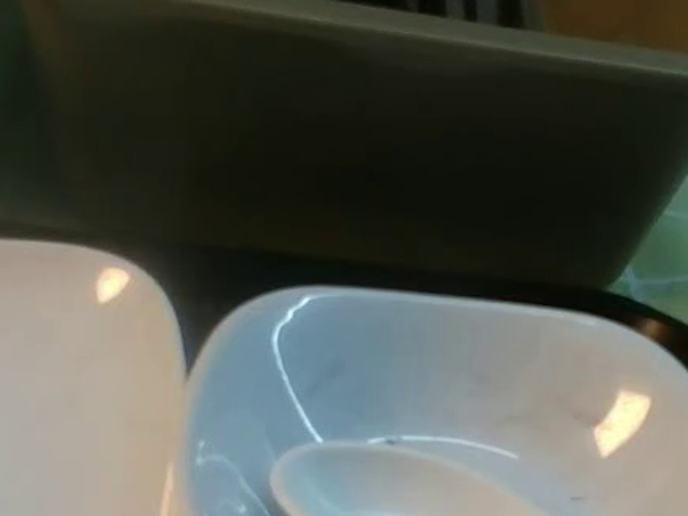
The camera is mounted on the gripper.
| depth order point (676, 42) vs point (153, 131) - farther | point (676, 42) |
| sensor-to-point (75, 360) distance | 0.34 meters |
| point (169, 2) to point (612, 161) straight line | 0.12 meters |
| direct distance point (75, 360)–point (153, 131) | 0.06 meters |
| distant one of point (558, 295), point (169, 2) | point (558, 295) |
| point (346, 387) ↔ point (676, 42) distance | 0.15 meters |
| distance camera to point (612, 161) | 0.36 meters |
